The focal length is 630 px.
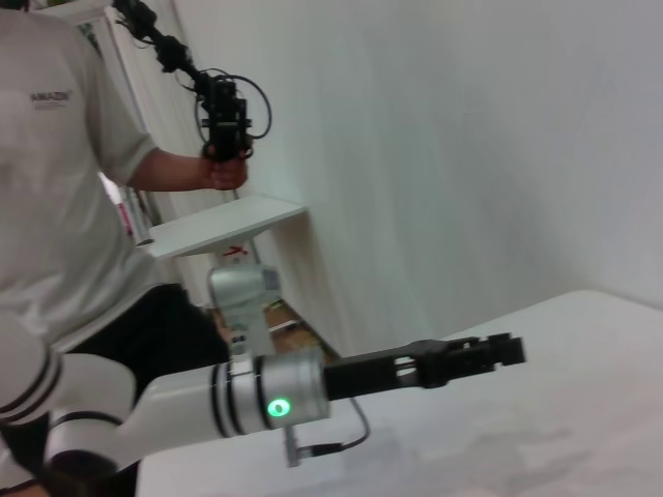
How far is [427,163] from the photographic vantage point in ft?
3.931

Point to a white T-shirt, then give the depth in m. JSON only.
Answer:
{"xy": [62, 206], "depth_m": 1.043}

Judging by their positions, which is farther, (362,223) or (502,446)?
(362,223)

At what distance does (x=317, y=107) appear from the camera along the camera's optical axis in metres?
1.716

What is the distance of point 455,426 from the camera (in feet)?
2.033

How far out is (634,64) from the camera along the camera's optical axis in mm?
674

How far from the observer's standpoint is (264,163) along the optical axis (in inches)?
102.30

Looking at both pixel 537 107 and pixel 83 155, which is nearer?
pixel 537 107

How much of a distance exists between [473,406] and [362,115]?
92.1cm

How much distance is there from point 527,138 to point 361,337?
49.84 inches

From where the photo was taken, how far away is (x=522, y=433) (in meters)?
0.582

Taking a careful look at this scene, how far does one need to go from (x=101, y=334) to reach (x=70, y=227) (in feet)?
0.625

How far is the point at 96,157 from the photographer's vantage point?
114.5 cm

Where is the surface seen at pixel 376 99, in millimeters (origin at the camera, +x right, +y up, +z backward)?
(81, 318, -1330)

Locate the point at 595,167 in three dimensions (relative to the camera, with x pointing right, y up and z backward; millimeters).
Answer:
(316, 102, -778)

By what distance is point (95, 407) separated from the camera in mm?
517

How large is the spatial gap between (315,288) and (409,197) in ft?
3.968

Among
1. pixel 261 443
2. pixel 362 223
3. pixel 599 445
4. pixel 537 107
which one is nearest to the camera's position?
pixel 599 445
